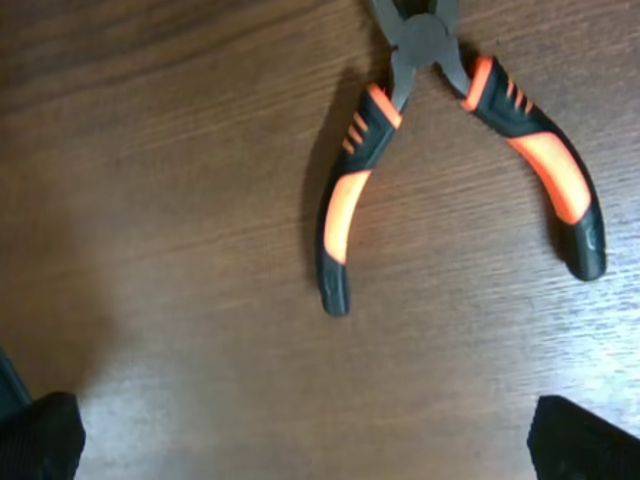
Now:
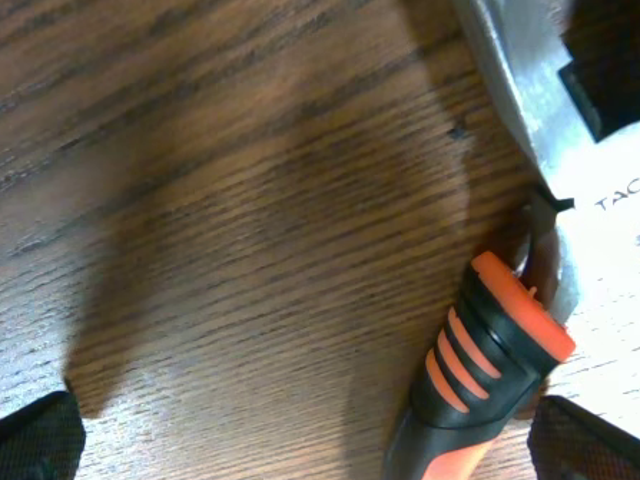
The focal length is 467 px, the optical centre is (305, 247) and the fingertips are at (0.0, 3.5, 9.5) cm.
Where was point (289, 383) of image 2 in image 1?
[277, 160]
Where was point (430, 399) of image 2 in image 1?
[343, 159]
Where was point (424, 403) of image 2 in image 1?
[341, 164]
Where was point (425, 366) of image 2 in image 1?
[342, 145]
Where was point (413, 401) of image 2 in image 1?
[336, 165]
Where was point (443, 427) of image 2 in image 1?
[345, 164]
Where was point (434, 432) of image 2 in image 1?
[341, 168]
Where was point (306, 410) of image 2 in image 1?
[284, 181]
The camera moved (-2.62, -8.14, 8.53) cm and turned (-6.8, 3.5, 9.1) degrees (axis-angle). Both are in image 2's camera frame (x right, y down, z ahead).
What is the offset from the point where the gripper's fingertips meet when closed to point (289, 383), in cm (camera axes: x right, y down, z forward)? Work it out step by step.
Match in image 1: (277, 160)
Lens distortion: small
Without the rotation = (277, 160) rotated by (6.8, -3.5, -9.1) degrees = (229, 109)
Parallax in y = 109 - 383 = -274 px
Pixels from centre = 109 - 247 = -138 px
Depth = (focal length * move down - pixels from centre * move ahead) / parallax = (467 * (-8.14) - (-138) * 8.53) / (-274) = (-3801.38 - (-1177.14)) / (-274) = -2624.24 / (-274) = 9.6 cm
Right of the camera = (x - centre x) * depth / focal length = (289 - 305) * 9.6 / 467 = -0.3 cm
Down from the camera = (y - centre y) * depth / focal length = (383 - 247) * 9.6 / 467 = 2.8 cm
From the fingertips = (right, down, depth) - fingertips = (-0.3, 2.8, 9.6) - (0.0, 3.5, 9.5) = (-0.3, -0.7, 0.1) cm
Between the fingers? yes
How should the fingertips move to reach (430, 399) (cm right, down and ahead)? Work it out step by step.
Match in image 1: (343, 159)
Lens distortion: small
Without the rotation = (343, 159) rotated by (6.8, -3.5, -9.1) degrees = (296, 98)
Parallax in y = 98 - 399 = -301 px
Pixels from centre = 98 - 247 = -149 px
Depth = (focal length * move down - pixels from centre * move ahead) / parallax = (467 * (-8.14) - (-149) * 8.53) / (-301) = (-3801.38 - (-1270.97)) / (-301) = -2530.41 / (-301) = 8.4 cm
Right of the camera = (x - centre x) * depth / focal length = (430 - 305) * 8.4 / 467 = 2.2 cm
Down from the camera = (y - centre y) * depth / focal length = (399 - 247) * 8.4 / 467 = 2.7 cm
From the fingertips = (right, down, depth) - fingertips = (2.2, 2.7, 8.4) - (0.0, 3.5, 9.5) = (2.2, -0.8, -1.1) cm
Between the fingers? maybe
